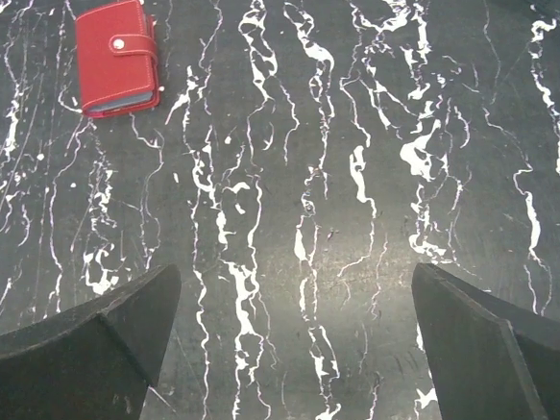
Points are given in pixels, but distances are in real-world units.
From pixel 100,305 to pixel 133,218 it is 11.8 inches.
From pixel 185,381 to pixel 186,401 it is 0.6 inches.
From pixel 408,210 to pixel 473,333 it is 10.6 inches.
Relative to the camera, pixel 408,2 sits at a depth of 16.0 inches.
Pixel 185,381 appears at a camera distance of 13.7 inches.
The distance from the camera to pixel 133,218 comes out to 15.4 inches.
